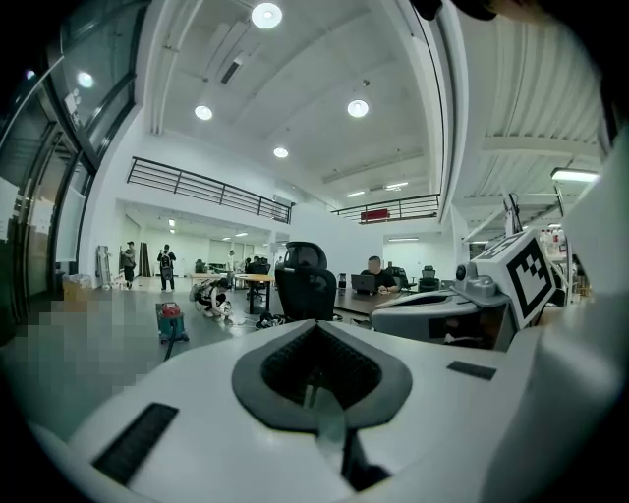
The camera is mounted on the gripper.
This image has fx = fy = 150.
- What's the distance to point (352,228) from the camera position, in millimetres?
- About 4875 millimetres
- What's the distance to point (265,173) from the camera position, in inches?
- About 240.2 inches
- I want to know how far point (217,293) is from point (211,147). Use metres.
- About 5.234 metres
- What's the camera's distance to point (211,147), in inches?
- About 163.9 inches
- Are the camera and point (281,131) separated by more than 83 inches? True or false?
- True
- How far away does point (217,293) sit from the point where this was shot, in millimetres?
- About 2408 millimetres
